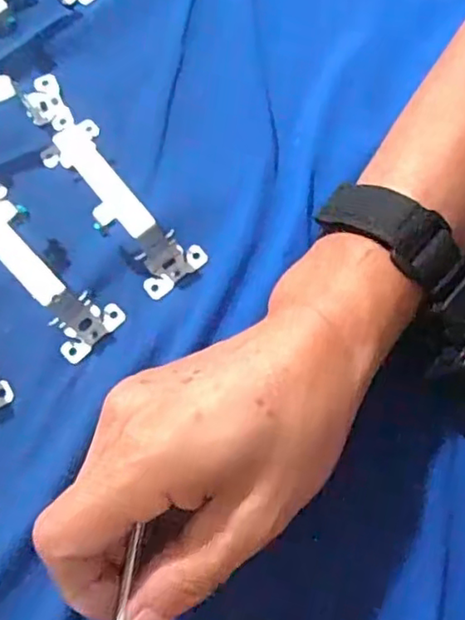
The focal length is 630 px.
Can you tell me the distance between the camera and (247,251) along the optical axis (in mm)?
310

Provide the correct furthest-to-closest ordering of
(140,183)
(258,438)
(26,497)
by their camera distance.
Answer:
(140,183) → (26,497) → (258,438)

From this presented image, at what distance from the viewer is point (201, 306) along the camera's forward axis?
0.303 m

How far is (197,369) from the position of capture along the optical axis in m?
0.226

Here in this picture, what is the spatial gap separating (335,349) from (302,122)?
5.93 inches

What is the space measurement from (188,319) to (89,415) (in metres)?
0.063

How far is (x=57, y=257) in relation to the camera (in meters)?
0.317

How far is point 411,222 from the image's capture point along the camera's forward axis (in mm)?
235

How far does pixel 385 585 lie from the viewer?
26.3 cm

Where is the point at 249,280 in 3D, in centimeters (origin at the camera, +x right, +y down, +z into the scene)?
(0.9, -1.5, 30.5)

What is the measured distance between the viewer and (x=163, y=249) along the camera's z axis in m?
0.311

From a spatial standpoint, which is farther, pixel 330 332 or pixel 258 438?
pixel 330 332

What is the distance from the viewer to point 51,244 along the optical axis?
319 mm

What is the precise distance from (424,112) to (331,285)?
3.52 inches

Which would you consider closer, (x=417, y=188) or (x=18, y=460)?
(x=417, y=188)

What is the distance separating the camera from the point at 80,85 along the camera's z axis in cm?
35.0

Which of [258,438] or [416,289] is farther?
[416,289]

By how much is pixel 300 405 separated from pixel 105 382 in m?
0.114

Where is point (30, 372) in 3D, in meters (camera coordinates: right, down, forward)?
(-0.094, 0.029, 0.303)

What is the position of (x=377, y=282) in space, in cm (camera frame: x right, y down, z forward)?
(5.5, -1.1, 23.5)

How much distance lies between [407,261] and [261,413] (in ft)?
0.270

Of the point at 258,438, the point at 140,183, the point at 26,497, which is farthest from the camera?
the point at 140,183
